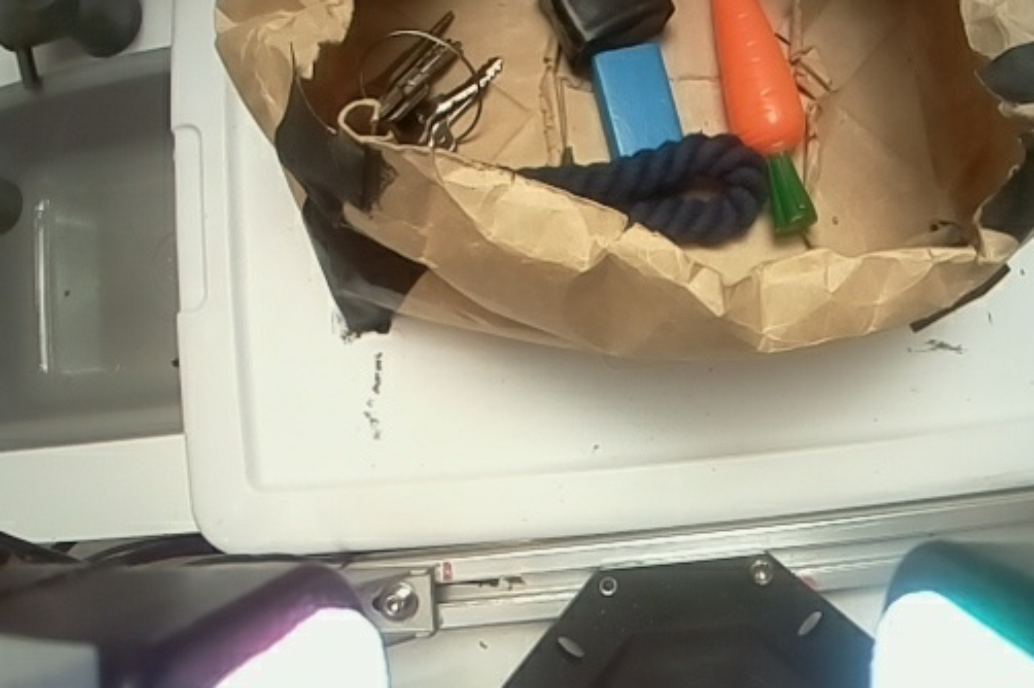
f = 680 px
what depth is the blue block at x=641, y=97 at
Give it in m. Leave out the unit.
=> 0.275
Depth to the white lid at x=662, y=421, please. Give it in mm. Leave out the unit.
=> 280
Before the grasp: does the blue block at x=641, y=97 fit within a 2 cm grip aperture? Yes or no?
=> No.
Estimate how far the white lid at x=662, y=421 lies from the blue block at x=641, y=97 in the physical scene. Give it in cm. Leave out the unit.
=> 13.2
